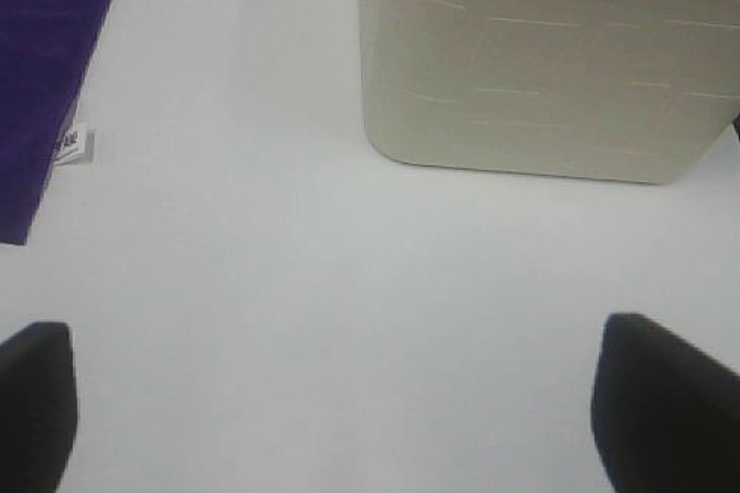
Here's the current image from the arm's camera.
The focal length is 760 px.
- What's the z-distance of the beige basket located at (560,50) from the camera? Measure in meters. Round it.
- 0.38 m or so.
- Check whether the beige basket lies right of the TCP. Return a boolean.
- true
